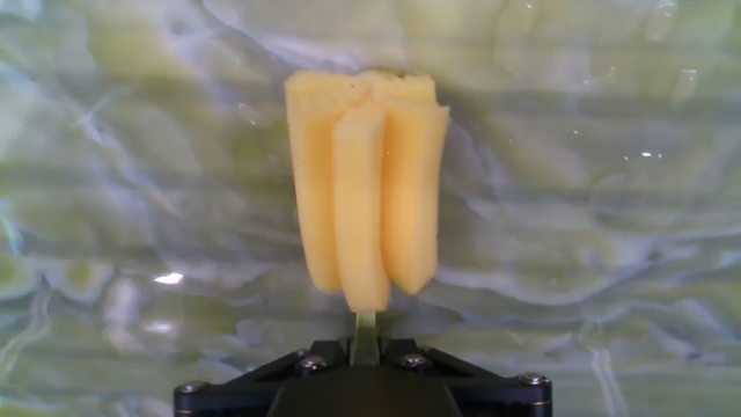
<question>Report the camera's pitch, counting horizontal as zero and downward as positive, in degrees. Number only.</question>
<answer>50</answer>
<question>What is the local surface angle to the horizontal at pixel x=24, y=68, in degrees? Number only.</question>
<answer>0</answer>
